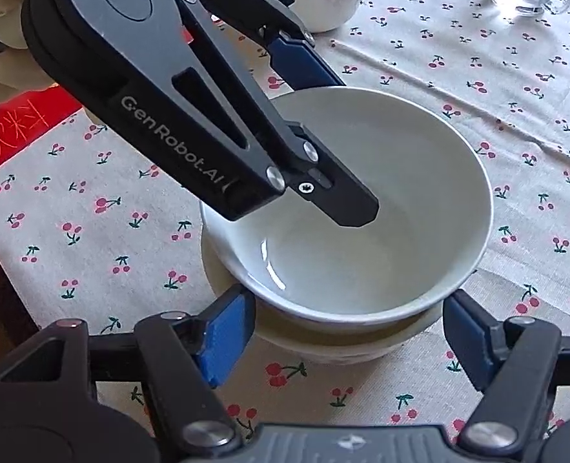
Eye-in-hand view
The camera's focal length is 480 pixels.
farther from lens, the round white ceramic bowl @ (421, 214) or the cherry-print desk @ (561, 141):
The cherry-print desk
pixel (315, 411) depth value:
0.20 metres
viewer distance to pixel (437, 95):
0.33 metres
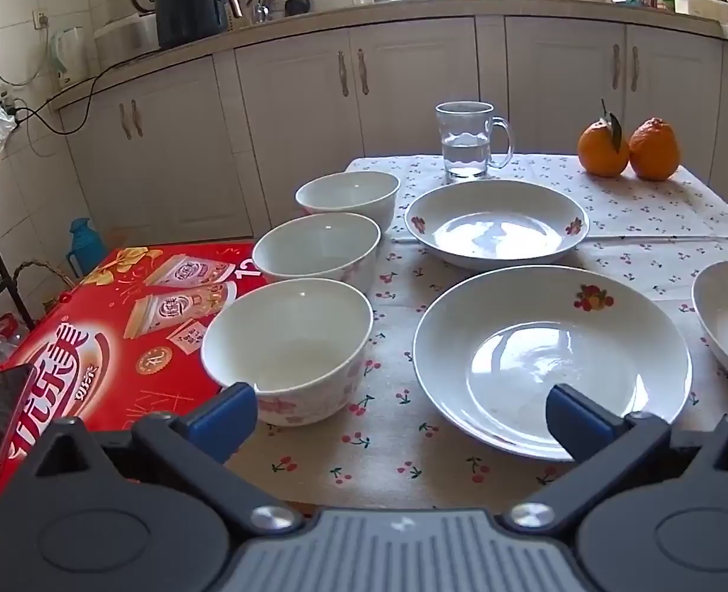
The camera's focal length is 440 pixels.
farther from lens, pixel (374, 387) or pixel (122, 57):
Pixel (122, 57)
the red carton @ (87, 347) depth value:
0.42 metres
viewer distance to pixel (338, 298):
0.31 metres
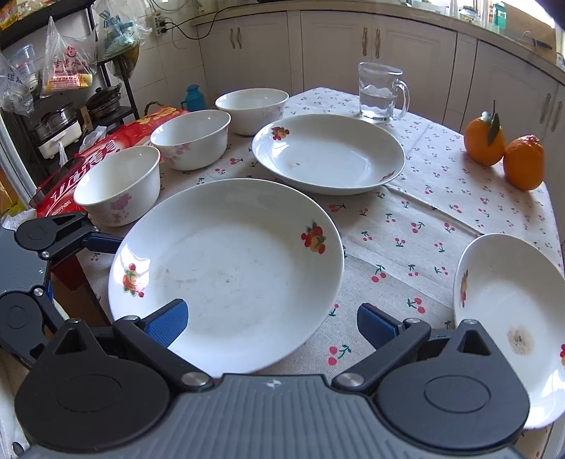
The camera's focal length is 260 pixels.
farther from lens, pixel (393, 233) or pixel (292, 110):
Pixel (292, 110)
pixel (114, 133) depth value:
0.54 metres
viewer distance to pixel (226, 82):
1.56 metres
